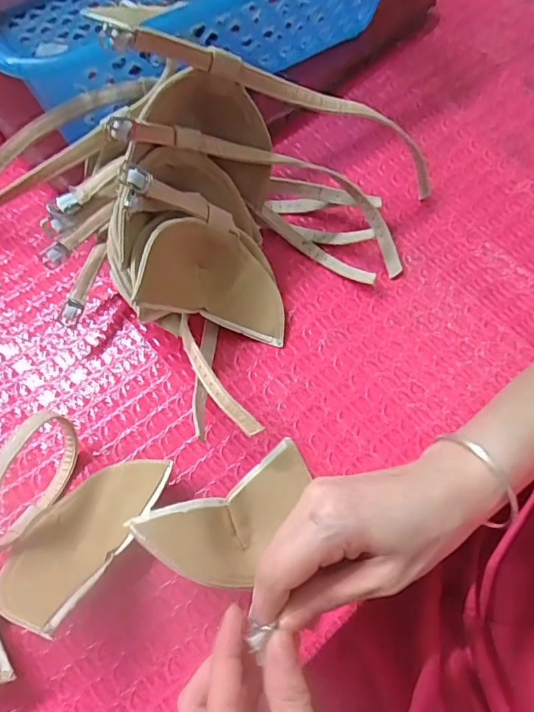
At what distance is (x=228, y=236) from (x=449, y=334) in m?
0.178

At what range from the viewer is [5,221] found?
16.43 inches

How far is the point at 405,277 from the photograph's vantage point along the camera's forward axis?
39.6 centimetres

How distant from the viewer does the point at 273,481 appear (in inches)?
11.90

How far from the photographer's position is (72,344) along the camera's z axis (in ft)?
1.191

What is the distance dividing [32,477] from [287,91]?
0.303 metres

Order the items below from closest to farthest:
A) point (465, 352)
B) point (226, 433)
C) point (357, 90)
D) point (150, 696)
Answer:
point (150, 696) < point (226, 433) < point (465, 352) < point (357, 90)

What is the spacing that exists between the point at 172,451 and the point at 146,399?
0.144 ft

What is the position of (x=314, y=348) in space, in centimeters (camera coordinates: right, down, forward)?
(3.5, -0.1, 36.4)

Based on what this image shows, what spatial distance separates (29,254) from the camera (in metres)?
0.401

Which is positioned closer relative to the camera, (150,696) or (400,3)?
(150,696)

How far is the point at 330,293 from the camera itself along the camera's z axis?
38.8cm

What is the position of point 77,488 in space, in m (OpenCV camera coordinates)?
(-0.123, 0.088, 0.301)

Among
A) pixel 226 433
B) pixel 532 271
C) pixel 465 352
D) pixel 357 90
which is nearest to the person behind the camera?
pixel 226 433

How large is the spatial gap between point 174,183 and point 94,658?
310 millimetres

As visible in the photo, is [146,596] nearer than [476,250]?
Yes

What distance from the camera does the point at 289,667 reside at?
0.606ft

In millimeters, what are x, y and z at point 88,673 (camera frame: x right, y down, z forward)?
(-104, 186, 253)

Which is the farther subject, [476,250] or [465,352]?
[476,250]

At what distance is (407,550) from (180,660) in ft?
0.518

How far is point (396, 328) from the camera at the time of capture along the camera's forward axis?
0.376 meters

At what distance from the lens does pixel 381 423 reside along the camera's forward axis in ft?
1.100

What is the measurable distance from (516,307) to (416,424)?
0.426 ft
